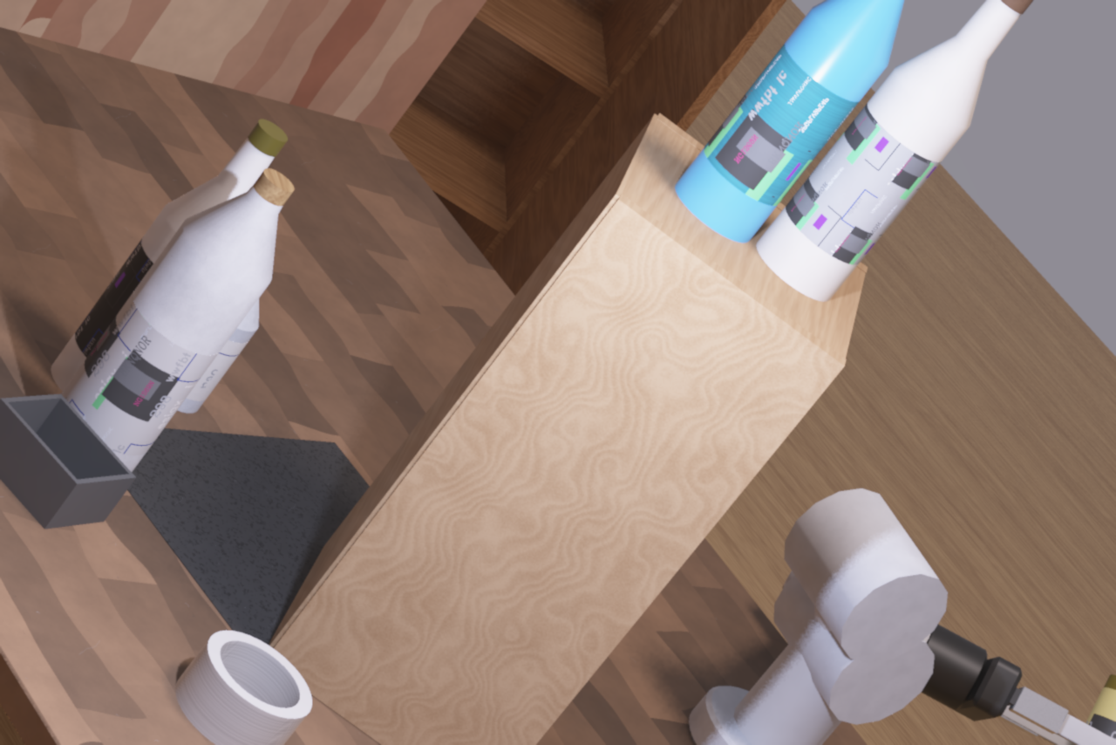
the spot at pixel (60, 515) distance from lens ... 3.0 m
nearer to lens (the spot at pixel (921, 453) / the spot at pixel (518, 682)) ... The spot at pixel (518, 682)
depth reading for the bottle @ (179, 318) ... 3.0 m
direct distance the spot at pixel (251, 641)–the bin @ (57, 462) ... 0.2 m
